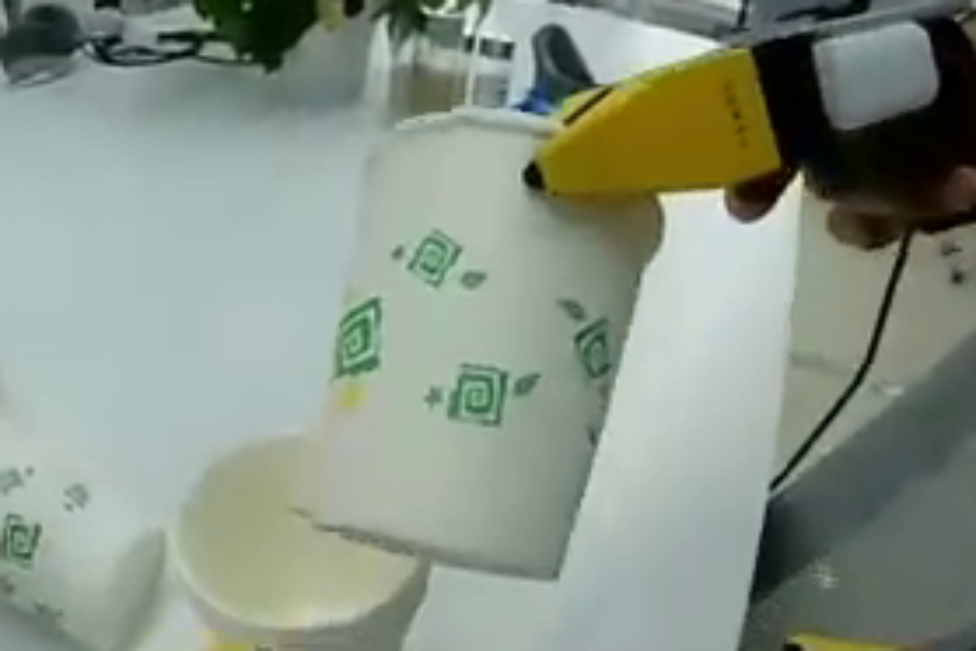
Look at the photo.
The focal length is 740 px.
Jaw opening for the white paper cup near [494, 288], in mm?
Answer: 54 millimeters
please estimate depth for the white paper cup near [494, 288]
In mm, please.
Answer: 136 millimeters
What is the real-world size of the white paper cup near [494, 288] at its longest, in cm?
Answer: 8.7 centimeters
